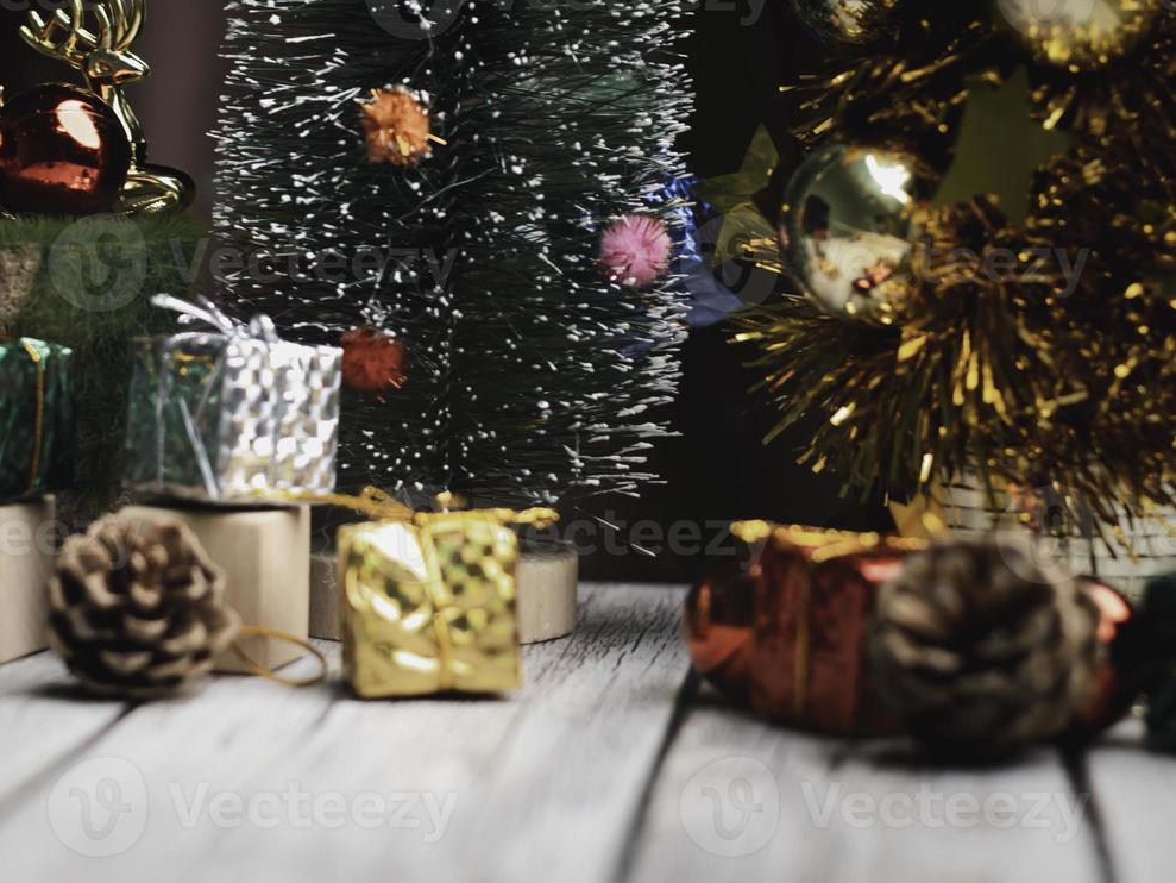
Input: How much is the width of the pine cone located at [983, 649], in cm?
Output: 3.0 centimetres
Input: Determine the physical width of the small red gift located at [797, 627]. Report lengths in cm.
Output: 2.5 centimetres
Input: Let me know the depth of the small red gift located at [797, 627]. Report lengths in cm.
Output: 31.3 centimetres
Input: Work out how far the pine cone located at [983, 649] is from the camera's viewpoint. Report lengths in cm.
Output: 28.9 centimetres
